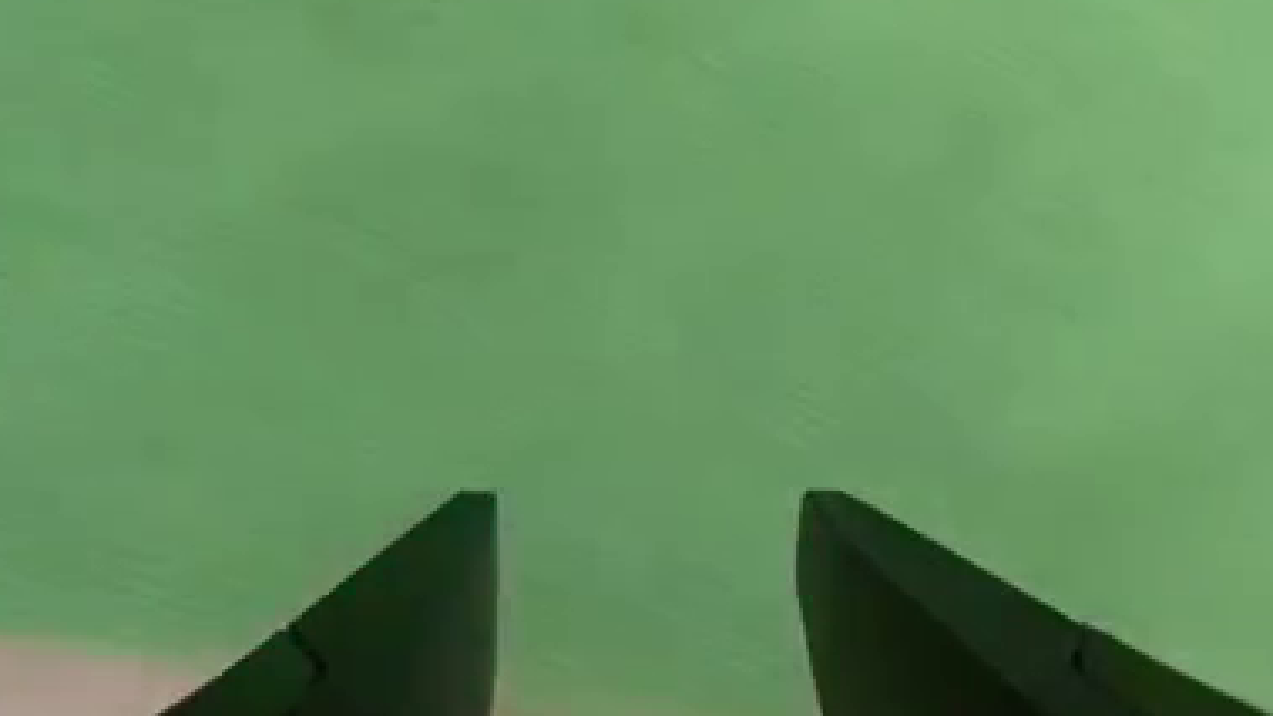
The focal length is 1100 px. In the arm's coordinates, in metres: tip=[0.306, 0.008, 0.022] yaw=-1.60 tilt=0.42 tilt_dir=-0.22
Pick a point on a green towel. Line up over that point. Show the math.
Green towel: pixel (230, 139)
Spot straight below the gripper: (626, 499)
Offset right in the image ≈ -0.052 m
Offset up in the image ≈ 0.047 m
Image right, in the arm's axes = (cos(yaw), sin(yaw)) = (cos(-1.60), sin(-1.60)) = (-0.029, -1.000)
Image up, in the arm's axes = (-sin(yaw), cos(yaw)) = (1.000, -0.029)
Move = offset right × image right + offset up × image up = -0.052 × (-0.029, -1.000) + 0.047 × (1.000, -0.029) = (0.049, 0.051) m
Target = tip + move = (0.306, 0.008) + (0.049, 0.051) = (0.355, 0.059) m
Length of the move = √(0.049² + 0.051²) = 0.071 m
Lined up to begin with (within 0.02 m)? 0.071 ≥ 0.02, so no
